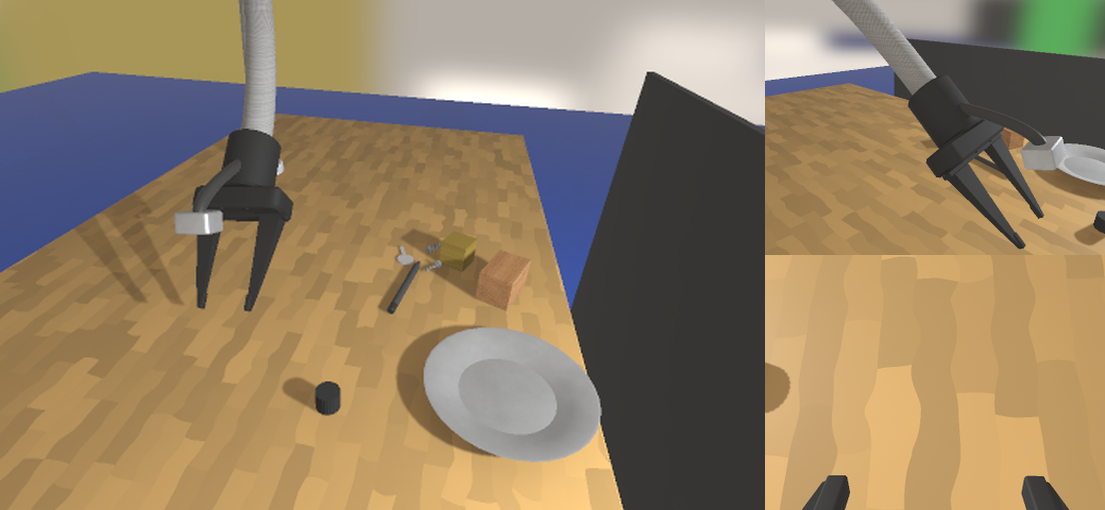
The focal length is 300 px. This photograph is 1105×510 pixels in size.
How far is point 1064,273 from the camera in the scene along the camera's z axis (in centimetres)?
17.7

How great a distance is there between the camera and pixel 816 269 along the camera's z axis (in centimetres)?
19.9

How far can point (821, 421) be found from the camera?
0.166 metres

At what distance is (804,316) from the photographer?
7.41 inches

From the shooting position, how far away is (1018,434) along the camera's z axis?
0.152 metres

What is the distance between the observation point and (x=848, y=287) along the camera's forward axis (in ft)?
0.627

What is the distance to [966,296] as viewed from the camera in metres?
0.180

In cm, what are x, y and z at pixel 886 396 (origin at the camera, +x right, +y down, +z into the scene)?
(-2.7, 0.7, 16.6)

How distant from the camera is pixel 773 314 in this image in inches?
7.53

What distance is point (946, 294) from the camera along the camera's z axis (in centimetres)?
18.1
